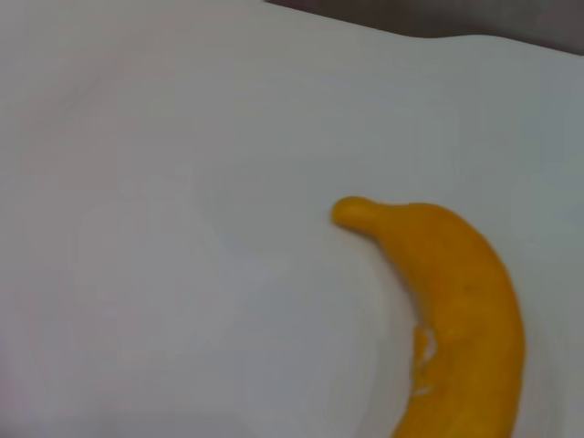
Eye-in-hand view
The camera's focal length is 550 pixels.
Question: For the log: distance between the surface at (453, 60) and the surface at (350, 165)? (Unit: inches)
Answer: 4.8 inches

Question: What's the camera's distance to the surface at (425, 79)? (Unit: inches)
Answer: 14.2 inches

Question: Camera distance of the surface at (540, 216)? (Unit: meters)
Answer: 0.288 meters

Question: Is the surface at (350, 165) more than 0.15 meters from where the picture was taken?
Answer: yes

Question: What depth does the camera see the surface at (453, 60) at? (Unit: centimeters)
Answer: 37.3 centimeters

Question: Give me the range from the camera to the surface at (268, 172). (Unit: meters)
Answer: 0.311 meters

